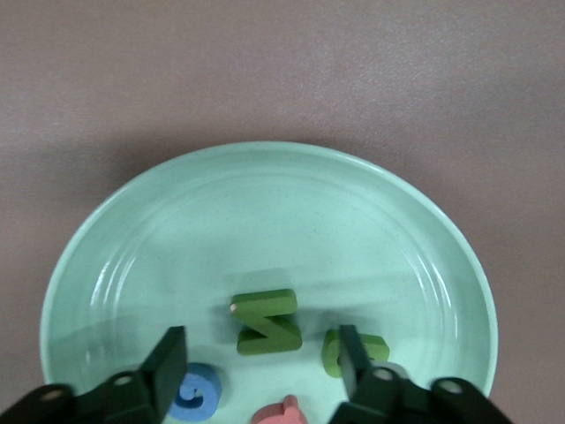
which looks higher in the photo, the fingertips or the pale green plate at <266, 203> The pale green plate at <266, 203> is higher in the photo.
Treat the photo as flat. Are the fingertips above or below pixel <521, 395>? The fingertips appear above pixel <521, 395> in the photo.
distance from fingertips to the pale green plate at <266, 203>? It's 6.5 centimetres.
